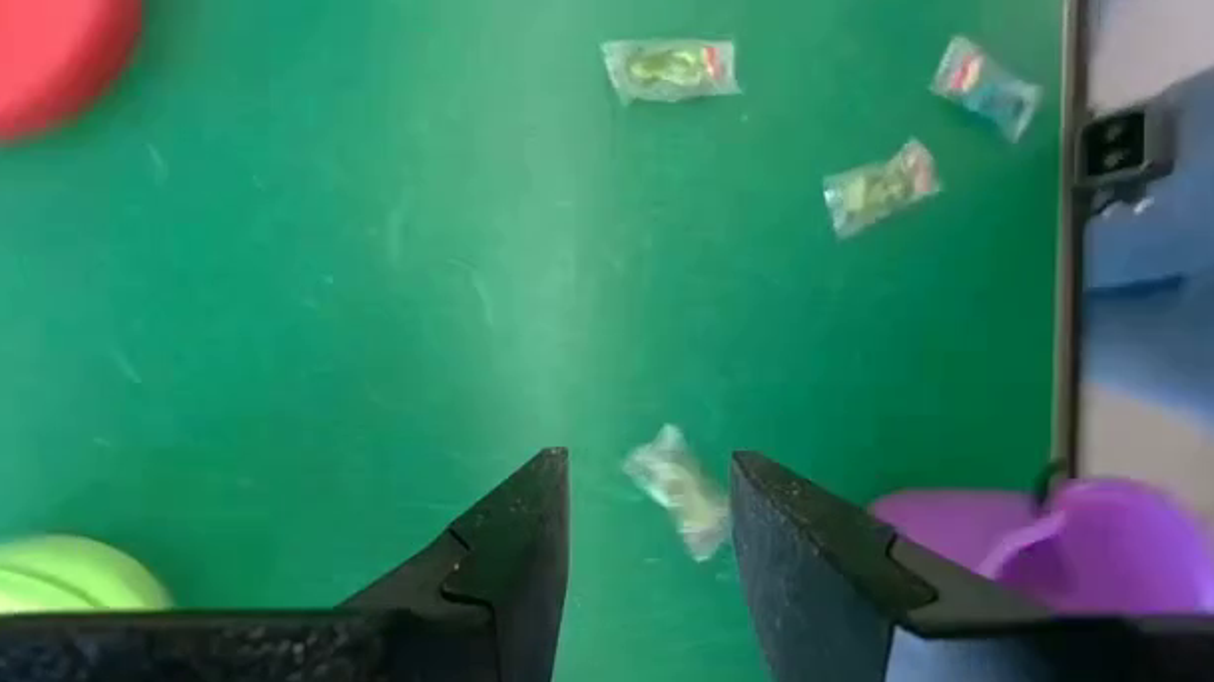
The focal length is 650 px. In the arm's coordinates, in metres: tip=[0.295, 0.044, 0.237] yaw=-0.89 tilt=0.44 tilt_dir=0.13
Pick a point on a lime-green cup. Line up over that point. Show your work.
Lime-green cup: at (40, 575)
Going straight down, the gripper lands at: (505, 413)
Error right in the picture ≈ -0.170 m
Error up in the picture ≈ -0.050 m
Picture right, in the arm's axes = (cos(yaw), sin(yaw)) = (cos(-0.89), sin(-0.89)) = (0.629, -0.777)
Picture up, in the arm's axes = (-sin(yaw), cos(yaw)) = (0.777, 0.629)
Move = error right · picture right + error up · picture up = -0.170 · (0.629, -0.777) + (-0.050) · (0.777, 0.629) = (-0.146, 0.101) m
New position = tip + move = (0.295, 0.044) + (-0.146, 0.101) = (0.149, 0.145) m
Length of the move = √((-0.146)² + 0.101²) = 0.178 m
Lined up before the move (within 0.02 m)? 0.178 ≥ 0.02, so no
